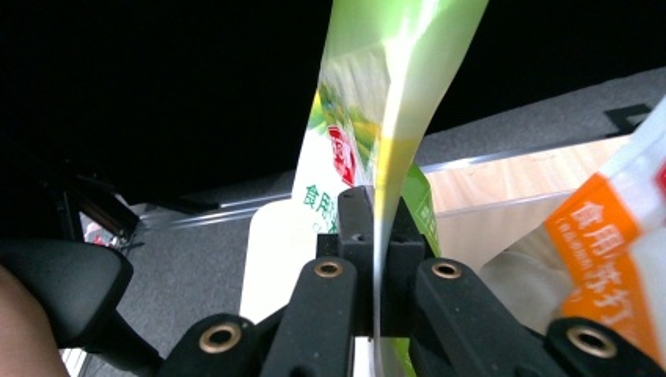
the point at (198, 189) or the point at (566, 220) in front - the point at (566, 220)
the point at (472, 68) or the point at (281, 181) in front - the point at (472, 68)
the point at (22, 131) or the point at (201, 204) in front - the point at (22, 131)
